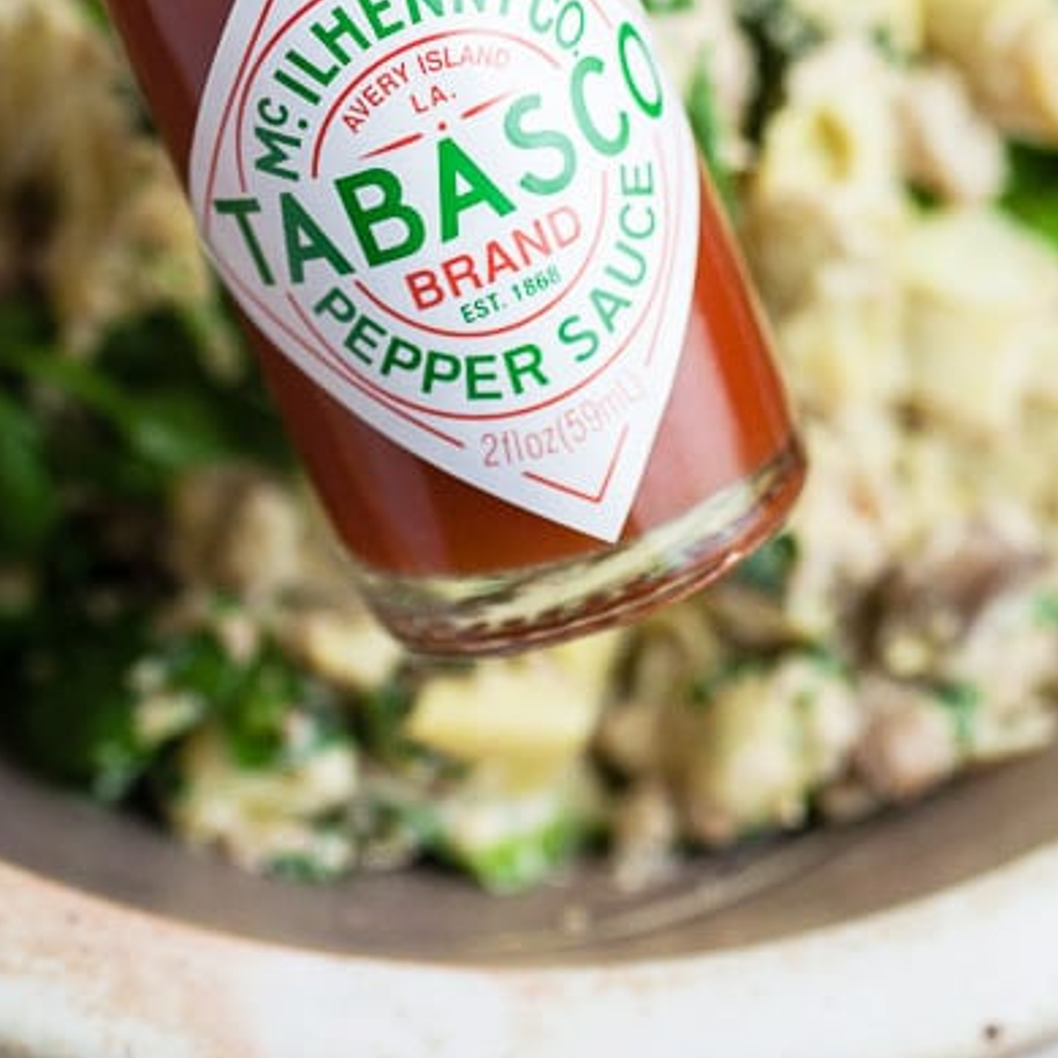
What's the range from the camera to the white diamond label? The depth is 0.276 metres.
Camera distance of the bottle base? The camera is 0.295 metres from the bottle base.
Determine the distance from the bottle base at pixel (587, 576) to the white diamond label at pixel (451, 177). It's about 0.039 metres.
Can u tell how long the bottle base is close to 0.034 metres
